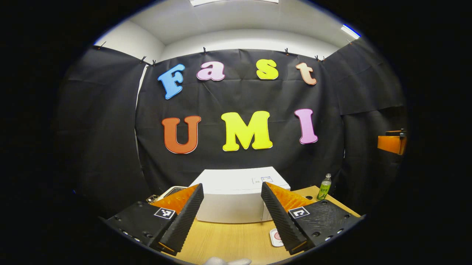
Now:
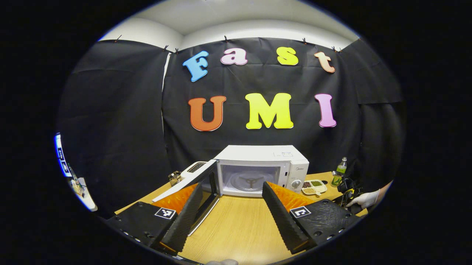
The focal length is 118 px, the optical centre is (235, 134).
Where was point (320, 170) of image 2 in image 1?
[303, 187]
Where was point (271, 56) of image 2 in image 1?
[251, 70]
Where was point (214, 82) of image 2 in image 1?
[189, 100]
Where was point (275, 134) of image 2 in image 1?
[254, 155]
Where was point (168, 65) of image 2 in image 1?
[144, 79]
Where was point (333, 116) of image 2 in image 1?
[314, 131]
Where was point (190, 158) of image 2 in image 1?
[167, 180]
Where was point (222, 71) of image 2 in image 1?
[197, 88]
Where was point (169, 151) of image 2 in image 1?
[145, 173]
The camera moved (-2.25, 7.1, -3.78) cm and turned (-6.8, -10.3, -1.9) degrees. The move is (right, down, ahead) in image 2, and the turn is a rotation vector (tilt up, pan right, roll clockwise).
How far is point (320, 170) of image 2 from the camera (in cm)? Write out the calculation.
In image 1: (303, 187)
Lens distortion: too large to triangulate
Estimated depth ≈ 70.3 cm
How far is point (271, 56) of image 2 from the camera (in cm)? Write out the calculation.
In image 1: (251, 70)
Lens distortion: too large to triangulate
Estimated depth ≈ 70.5 cm
